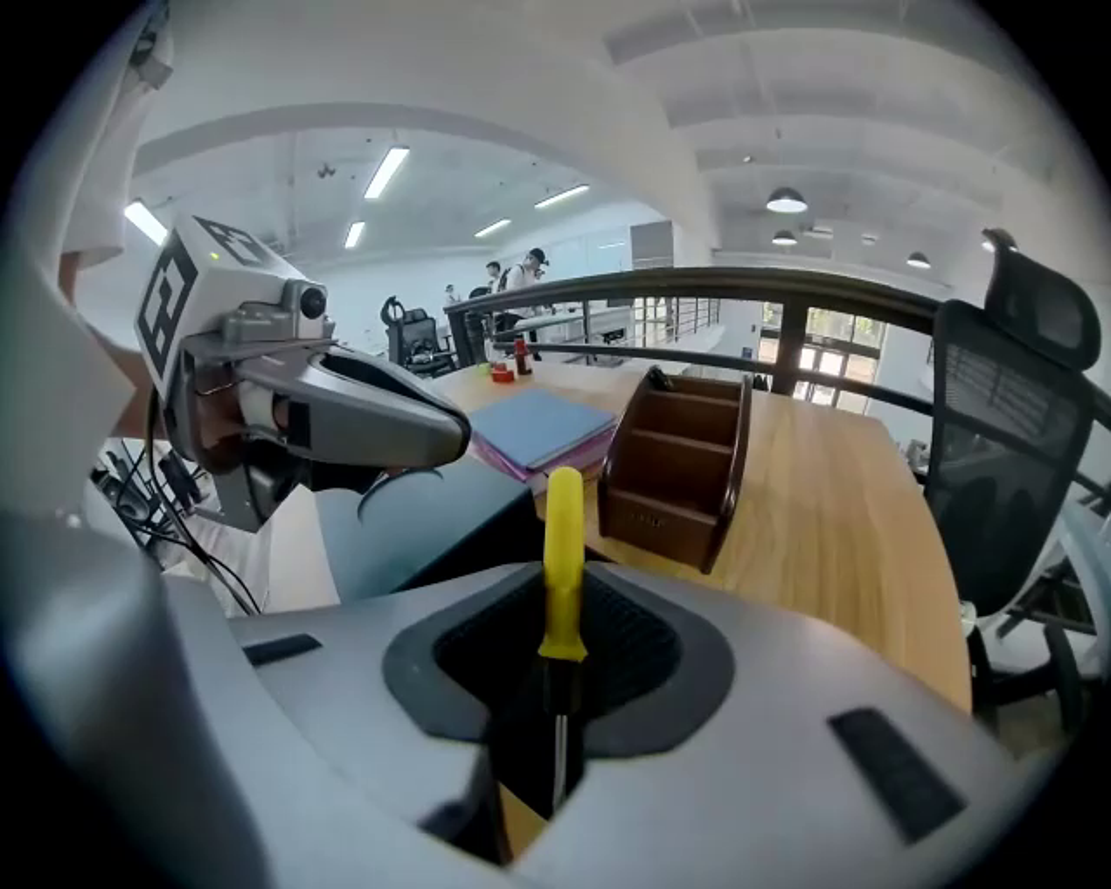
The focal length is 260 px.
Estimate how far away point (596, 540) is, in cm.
23.4
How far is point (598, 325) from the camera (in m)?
2.72
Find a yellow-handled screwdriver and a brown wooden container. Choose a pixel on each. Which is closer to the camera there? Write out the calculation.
Yellow-handled screwdriver: at (563, 556), depth ≈ 10.9 cm
Brown wooden container: at (677, 459), depth ≈ 20.9 cm
Comparison: 10.9 < 20.9
Closer: yellow-handled screwdriver
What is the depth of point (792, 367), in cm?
50.2
